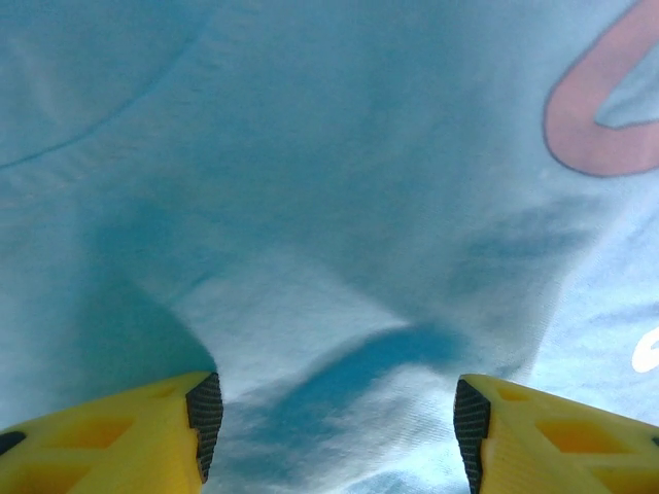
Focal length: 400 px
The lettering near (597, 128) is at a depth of 99 mm.
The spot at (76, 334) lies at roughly 83 mm from the camera.
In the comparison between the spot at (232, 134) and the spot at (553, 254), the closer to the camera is the spot at (232, 134).
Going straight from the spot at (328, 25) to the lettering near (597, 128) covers 72 mm.
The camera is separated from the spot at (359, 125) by 84 mm.
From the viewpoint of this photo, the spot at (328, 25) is 75 mm away.
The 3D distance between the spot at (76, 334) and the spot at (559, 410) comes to 95 mm.
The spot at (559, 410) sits 70 mm from the camera.
